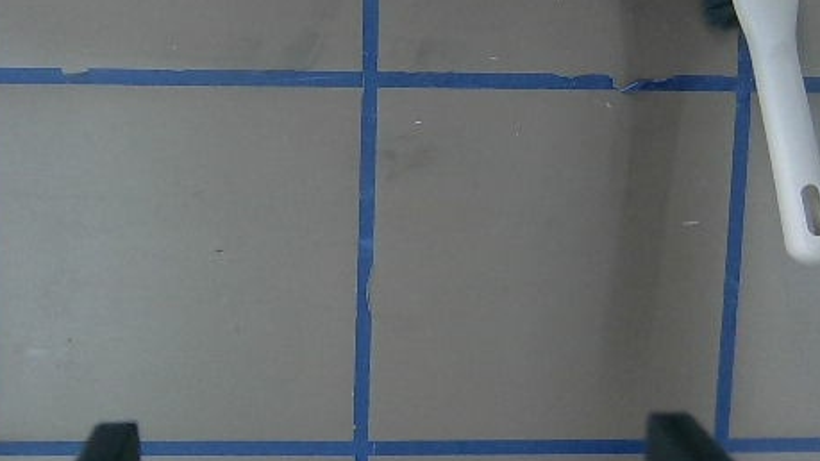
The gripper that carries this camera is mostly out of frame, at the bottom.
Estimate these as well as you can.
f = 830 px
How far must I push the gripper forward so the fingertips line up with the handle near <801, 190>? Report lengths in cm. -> roughly 29.1 centimeters
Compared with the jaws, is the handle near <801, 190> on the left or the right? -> right
